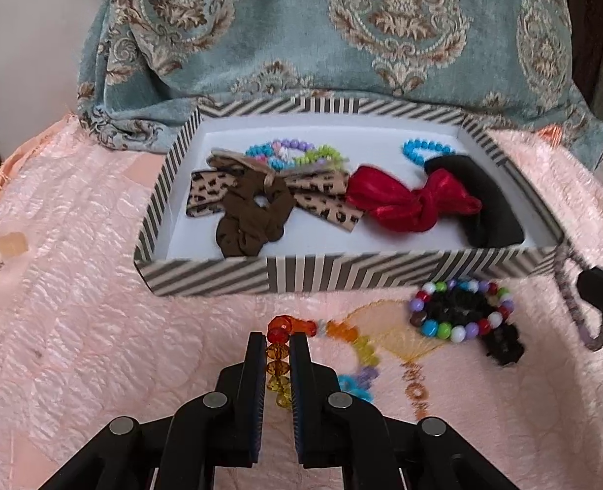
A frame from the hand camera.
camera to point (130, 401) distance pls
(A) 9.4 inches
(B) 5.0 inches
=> (B) 5.0 inches
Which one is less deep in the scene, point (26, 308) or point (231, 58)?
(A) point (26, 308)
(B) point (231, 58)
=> (A) point (26, 308)
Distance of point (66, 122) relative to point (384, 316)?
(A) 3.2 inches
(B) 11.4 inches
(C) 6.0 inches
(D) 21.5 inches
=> (D) 21.5 inches
